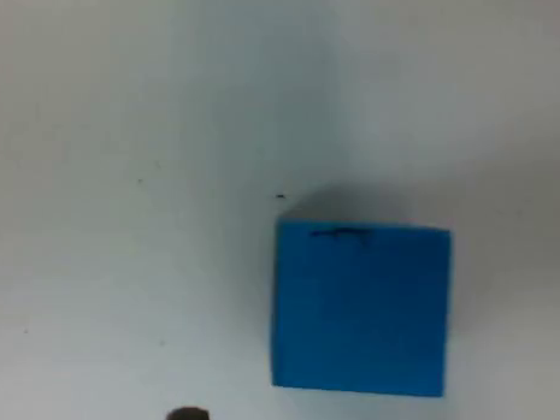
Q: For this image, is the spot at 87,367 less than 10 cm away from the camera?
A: no
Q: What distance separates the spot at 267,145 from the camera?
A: It's 25.9 cm away.
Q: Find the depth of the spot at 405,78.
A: I'd say 26.1 cm.
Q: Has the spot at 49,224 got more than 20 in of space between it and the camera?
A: no
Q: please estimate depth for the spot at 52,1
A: The camera is 25.7 cm from the spot at 52,1.
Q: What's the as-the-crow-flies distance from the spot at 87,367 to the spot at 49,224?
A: Around 5.3 cm.
